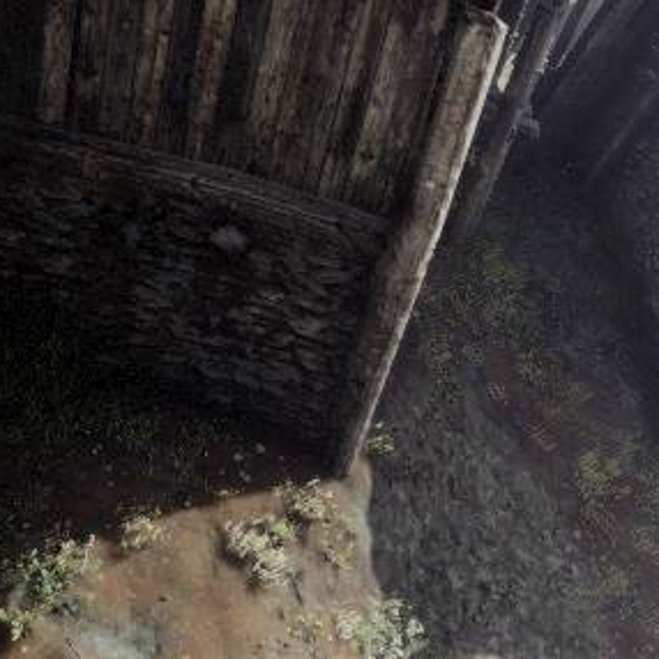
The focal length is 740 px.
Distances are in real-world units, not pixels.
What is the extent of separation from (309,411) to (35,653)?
3.47 m

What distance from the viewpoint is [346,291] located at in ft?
23.9

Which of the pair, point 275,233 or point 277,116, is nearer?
point 277,116

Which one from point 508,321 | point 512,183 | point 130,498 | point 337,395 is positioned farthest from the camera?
point 512,183

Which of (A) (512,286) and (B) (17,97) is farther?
(A) (512,286)

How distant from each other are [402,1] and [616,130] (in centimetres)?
1375

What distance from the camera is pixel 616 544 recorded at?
1099 centimetres

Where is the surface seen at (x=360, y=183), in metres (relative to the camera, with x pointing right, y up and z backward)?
(0.30, 1.35, -6.62)

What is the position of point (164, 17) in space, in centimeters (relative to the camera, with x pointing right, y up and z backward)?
(-130, 251, -585)

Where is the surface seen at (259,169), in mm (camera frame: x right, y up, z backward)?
(-609, 1455, -6576)

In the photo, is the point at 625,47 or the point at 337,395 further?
the point at 625,47

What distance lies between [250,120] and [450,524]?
611 cm

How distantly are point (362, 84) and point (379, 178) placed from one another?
0.88 meters

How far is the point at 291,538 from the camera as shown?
7.40 metres

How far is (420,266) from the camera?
7.01 meters

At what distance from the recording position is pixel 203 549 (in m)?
6.70

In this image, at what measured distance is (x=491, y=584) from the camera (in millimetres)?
9769

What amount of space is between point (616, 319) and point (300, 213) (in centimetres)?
1031

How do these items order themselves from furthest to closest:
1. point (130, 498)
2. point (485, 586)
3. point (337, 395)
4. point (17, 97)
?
point (485, 586), point (337, 395), point (130, 498), point (17, 97)

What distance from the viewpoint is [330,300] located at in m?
7.33

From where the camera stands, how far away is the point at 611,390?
13355mm

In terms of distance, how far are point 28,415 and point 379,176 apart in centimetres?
386

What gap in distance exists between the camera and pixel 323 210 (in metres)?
6.73
